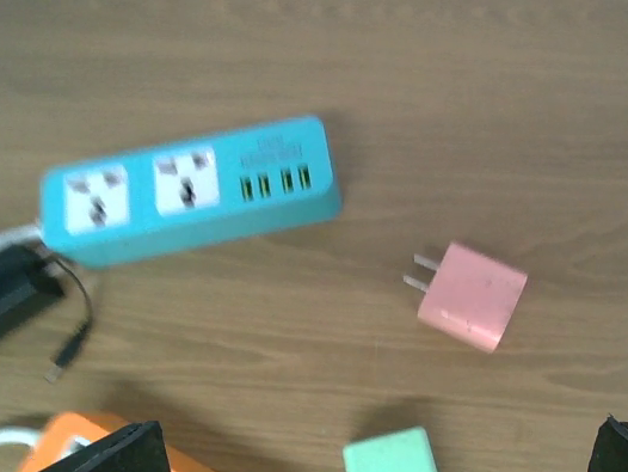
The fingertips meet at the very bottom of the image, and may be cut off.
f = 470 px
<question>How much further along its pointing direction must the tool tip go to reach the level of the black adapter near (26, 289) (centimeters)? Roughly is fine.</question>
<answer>About 15 cm along the axis.</answer>
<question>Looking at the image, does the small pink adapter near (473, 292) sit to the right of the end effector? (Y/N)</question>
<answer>Y</answer>
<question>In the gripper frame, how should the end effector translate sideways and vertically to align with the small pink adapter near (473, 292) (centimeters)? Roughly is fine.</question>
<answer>It's 5 cm to the right and 3 cm down.</answer>
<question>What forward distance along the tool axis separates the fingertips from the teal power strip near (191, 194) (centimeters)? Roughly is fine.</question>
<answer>Estimated 17 cm.</answer>
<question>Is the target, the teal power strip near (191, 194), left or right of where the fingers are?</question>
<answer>From what I can see, left.</answer>
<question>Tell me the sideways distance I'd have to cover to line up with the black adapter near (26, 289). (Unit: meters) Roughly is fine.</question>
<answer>Should be 0.19 m to the left.</answer>
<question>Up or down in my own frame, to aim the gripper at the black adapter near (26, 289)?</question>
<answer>For pointing at the black adapter near (26, 289), the required vertical shift in the end effector's frame is down.</answer>
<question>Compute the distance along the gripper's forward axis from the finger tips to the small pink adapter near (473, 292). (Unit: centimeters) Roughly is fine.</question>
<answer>13 cm.</answer>
